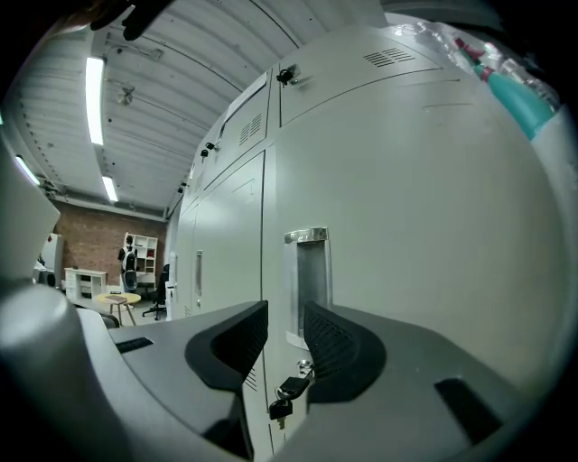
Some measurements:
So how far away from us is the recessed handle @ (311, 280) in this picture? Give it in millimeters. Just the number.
127
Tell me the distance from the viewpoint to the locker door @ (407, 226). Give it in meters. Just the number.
0.079
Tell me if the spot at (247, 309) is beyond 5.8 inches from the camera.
No.
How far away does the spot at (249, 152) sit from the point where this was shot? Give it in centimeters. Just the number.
22.7
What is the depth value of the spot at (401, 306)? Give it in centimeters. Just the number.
7.3
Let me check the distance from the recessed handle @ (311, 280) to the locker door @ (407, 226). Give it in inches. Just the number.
3.7
